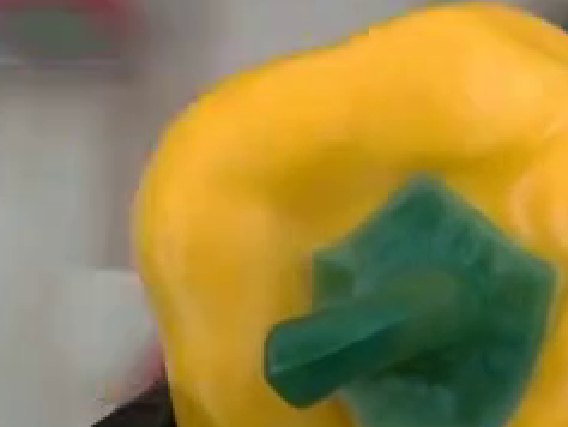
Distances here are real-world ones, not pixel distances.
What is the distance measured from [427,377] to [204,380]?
0.079 ft

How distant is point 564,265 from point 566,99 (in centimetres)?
1.8

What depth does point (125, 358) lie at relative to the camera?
0.30 meters

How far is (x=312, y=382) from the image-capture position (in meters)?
0.07

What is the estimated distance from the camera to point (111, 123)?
13.03 inches

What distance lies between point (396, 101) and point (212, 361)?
0.112 feet

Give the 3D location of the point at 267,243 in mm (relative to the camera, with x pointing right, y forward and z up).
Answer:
(-2, 85, -3)

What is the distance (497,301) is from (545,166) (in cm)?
1.6

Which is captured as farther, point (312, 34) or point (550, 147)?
point (312, 34)

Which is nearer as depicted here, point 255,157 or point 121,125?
point 255,157

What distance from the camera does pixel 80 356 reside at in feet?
0.99

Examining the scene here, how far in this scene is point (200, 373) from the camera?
84mm

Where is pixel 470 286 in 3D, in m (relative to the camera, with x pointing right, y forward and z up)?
(0.018, 0.075, -0.007)

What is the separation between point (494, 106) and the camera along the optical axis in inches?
3.19

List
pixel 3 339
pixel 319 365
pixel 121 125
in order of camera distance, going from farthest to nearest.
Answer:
pixel 121 125
pixel 3 339
pixel 319 365

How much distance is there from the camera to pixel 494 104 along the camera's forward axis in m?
0.08

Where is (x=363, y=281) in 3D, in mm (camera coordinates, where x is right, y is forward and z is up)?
(8, 79, -7)

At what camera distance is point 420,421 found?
76mm

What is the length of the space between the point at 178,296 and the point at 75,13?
0.747 feet

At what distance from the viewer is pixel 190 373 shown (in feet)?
0.28

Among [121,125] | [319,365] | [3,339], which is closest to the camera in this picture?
[319,365]

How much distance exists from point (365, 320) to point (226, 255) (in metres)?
0.02

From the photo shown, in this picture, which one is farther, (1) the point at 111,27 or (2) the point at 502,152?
(1) the point at 111,27
